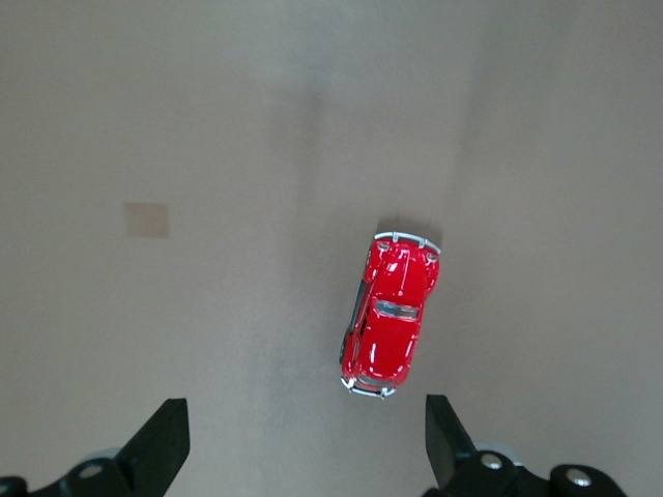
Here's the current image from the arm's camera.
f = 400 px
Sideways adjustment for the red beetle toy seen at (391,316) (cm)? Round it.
5 centimeters to the right.

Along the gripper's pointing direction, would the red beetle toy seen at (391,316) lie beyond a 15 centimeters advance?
No.

